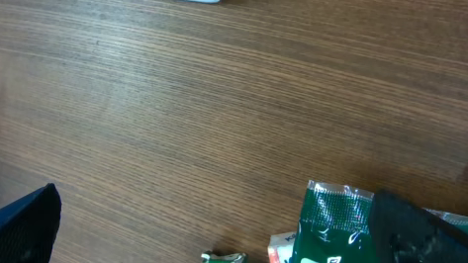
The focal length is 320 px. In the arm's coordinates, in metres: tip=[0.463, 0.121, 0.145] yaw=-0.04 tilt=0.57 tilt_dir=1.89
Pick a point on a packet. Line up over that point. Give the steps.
Packet: at (332, 241)
Spot straight below the gripper: (260, 152)
Error right in the image ≈ 0.044 m
Error up in the image ≈ -0.041 m
Image right, in the arm's axes = (cos(yaw), sin(yaw)) = (cos(-0.04), sin(-0.04)) = (0.999, -0.040)
Image up, in the arm's axes = (-sin(yaw), cos(yaw)) = (0.040, 0.999)
Move = error right × image right + error up × image up = 0.044 × (0.999, -0.040) + (-0.041) × (0.040, 0.999) = (0.042, -0.043) m
New position = tip + move = (0.463, 0.121) + (0.042, -0.043) = (0.505, 0.078) m
Distance to move = √(0.042² + (-0.043)²) = 0.060 m
Lined up before the move (within 0.02 m)? 0.060 ≥ 0.02, so no
